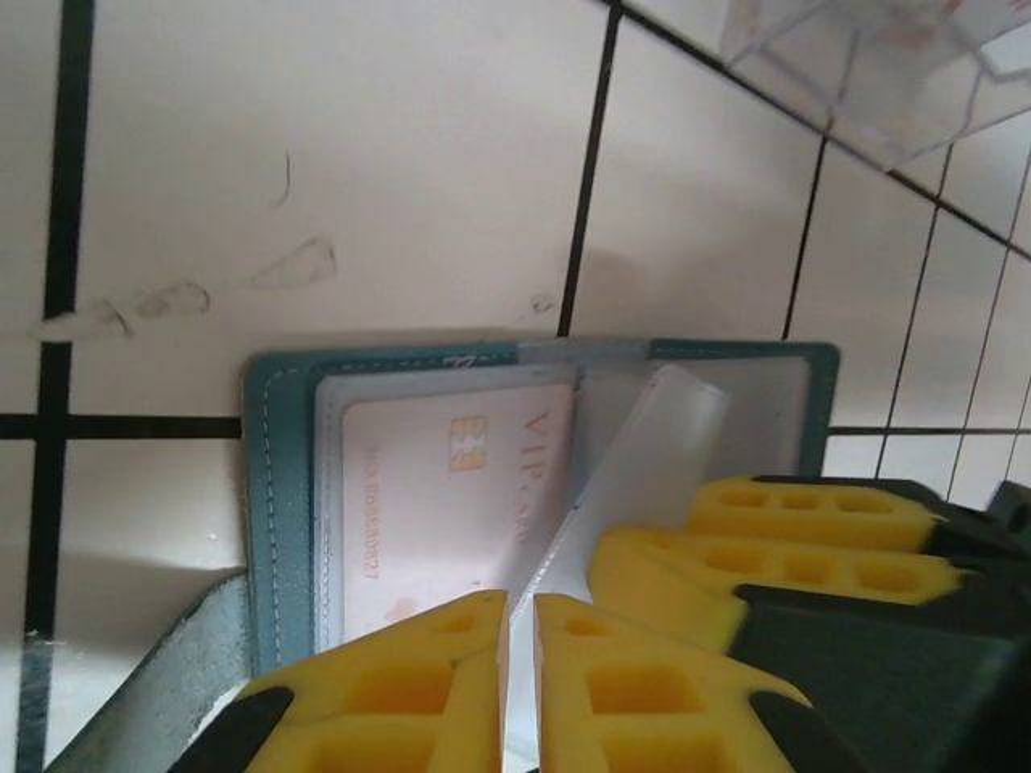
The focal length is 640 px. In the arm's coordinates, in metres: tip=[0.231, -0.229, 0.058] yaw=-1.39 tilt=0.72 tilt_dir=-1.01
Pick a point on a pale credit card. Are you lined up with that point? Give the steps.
Pale credit card: at (453, 475)
Where the gripper would land if it went straight down: (377, 521)
Gap right in the picture ~ 0.018 m
Gap up in the picture ~ 0.005 m
Picture right, in the arm's axes = (cos(yaw), sin(yaw)) = (cos(-1.39), sin(-1.39)) = (0.180, -0.984)
Picture up, in the arm's axes = (-sin(yaw), cos(yaw)) = (0.984, 0.180)
Move = gap right * picture right + gap up * picture up = 0.018 * (0.180, -0.984) + 0.005 * (0.984, 0.180) = (0.008, -0.017) m
Target = tip + move = (0.231, -0.229) + (0.008, -0.017) = (0.239, -0.246) m
Length of the move = sqrt(0.008**2 + (-0.017)**2) = 0.019 m
Lined up (within 0.02 m)? 0.019 < 0.02, so yes
